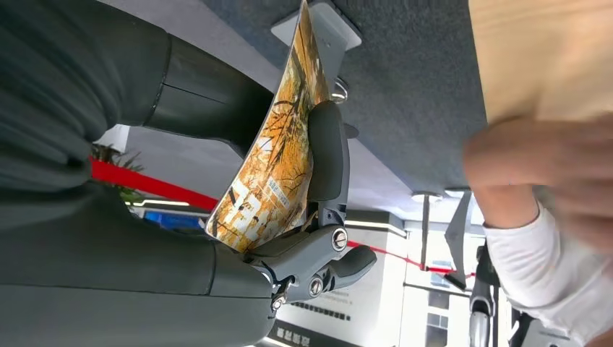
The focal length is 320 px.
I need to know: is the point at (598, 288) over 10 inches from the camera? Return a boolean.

True

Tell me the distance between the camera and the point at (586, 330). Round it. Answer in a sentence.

The depth at the point at (586, 330) is 21 inches.

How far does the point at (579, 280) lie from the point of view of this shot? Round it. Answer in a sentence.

From the viewpoint of this photo, the point at (579, 280) is 21 inches away.

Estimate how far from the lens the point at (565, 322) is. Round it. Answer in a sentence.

The z-distance from the camera to the point at (565, 322) is 22 inches.

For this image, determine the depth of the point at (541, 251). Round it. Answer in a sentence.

The depth of the point at (541, 251) is 21 inches.

